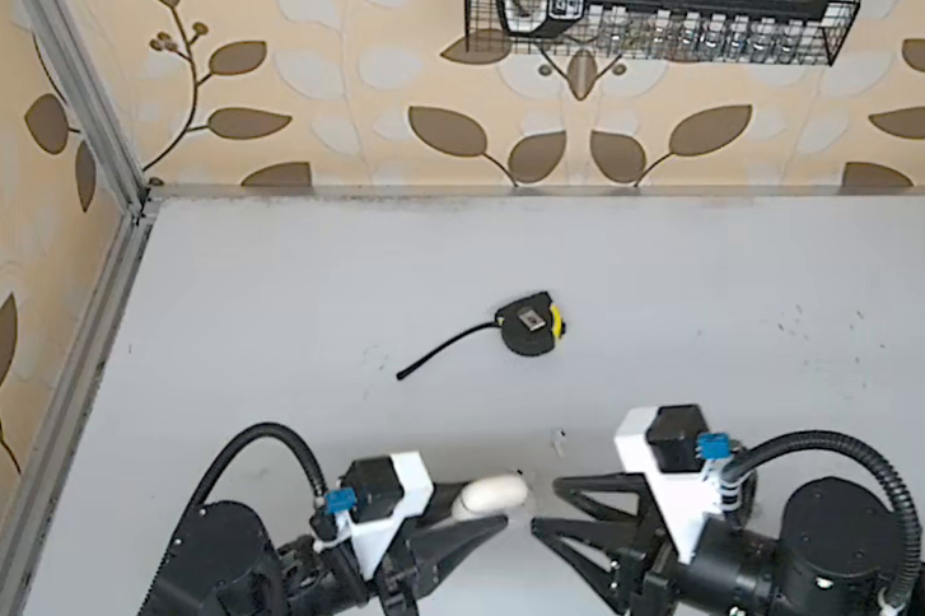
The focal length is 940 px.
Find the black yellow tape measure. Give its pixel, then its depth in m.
(531, 326), 1.051 m
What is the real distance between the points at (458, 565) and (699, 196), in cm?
69.8
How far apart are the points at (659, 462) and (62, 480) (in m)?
0.727
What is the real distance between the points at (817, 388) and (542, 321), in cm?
31.5
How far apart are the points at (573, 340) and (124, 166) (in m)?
0.628
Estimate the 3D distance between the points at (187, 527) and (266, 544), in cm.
5.0
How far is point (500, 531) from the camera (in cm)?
67.0
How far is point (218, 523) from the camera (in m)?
0.562
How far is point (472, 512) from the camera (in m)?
0.647
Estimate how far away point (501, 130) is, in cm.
119.2
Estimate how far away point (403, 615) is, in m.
0.640
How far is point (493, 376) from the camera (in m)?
1.050
